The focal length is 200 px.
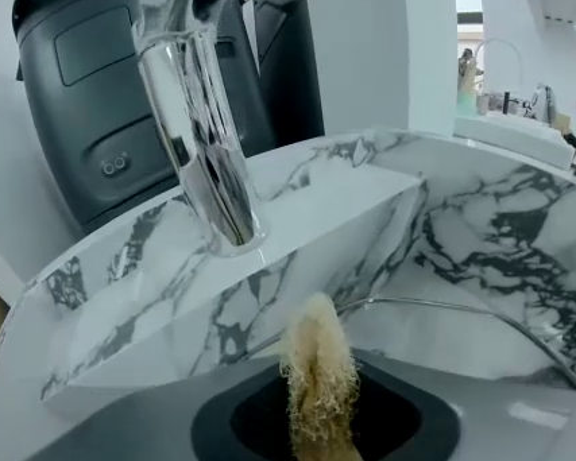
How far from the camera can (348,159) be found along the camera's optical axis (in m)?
0.221

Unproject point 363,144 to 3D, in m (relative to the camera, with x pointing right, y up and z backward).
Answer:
(0.086, 0.104, -0.223)

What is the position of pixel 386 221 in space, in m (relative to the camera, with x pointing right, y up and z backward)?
(0.089, 0.009, -0.171)

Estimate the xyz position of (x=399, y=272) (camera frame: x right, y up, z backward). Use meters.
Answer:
(0.144, -0.054, -0.234)

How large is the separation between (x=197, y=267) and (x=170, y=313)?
3.7cm

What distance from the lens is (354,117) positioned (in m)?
0.390

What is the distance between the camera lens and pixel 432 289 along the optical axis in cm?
20.4

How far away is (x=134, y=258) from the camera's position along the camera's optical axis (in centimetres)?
15.3

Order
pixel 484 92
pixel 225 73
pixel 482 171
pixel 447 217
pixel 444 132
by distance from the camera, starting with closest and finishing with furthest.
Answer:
pixel 482 171, pixel 447 217, pixel 444 132, pixel 225 73, pixel 484 92

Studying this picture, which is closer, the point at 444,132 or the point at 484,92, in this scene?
the point at 444,132

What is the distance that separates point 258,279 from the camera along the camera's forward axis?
0.123 m

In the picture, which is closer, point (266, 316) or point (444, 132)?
point (266, 316)

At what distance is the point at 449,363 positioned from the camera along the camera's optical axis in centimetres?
13.0

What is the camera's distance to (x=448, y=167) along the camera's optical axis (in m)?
0.161

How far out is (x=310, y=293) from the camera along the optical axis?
0.512 feet

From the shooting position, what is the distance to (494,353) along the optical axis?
0.115 m

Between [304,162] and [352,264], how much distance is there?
11.0cm

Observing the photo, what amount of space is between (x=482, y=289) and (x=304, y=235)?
8.55 inches

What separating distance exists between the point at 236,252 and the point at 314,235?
0.055 m

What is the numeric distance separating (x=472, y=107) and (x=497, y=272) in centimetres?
77.8

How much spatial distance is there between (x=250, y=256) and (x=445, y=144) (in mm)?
202

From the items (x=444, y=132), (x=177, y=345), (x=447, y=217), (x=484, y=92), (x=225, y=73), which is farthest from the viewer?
(x=484, y=92)

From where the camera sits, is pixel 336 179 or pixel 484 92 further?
pixel 484 92
